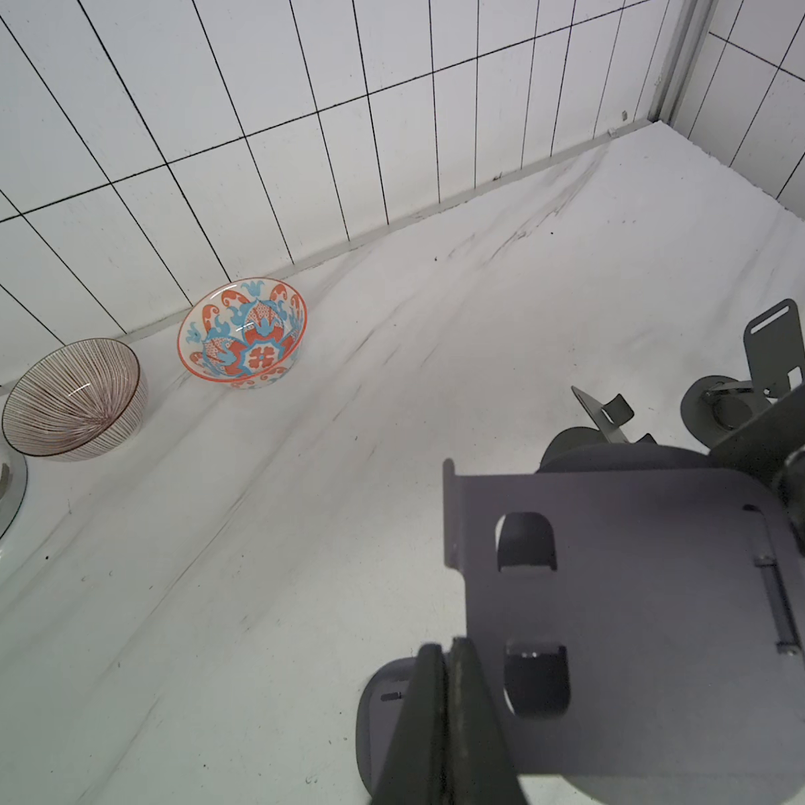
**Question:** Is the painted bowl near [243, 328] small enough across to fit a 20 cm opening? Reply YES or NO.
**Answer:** YES.

